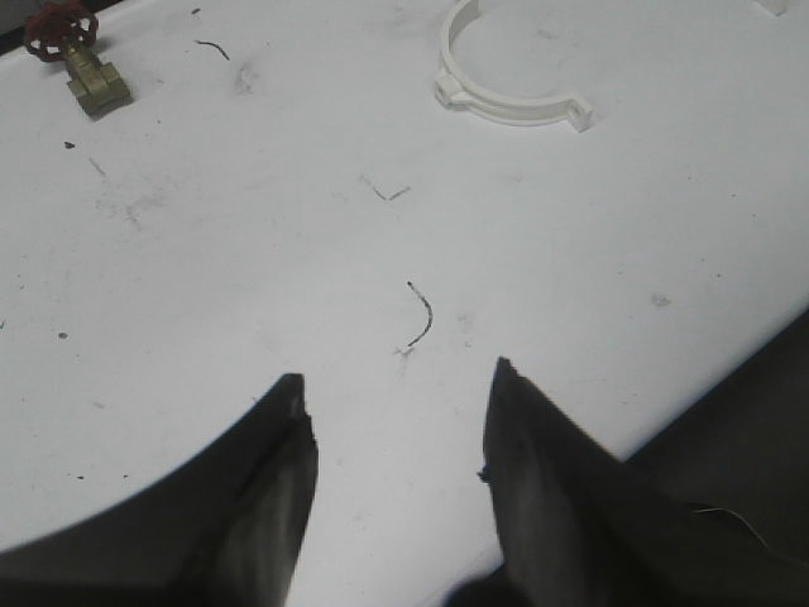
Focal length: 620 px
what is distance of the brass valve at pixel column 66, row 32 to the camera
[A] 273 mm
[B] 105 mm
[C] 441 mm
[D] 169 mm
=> C
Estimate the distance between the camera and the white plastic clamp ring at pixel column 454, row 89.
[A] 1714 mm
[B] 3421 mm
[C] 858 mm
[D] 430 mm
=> D
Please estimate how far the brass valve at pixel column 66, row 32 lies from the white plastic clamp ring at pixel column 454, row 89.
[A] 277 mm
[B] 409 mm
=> A
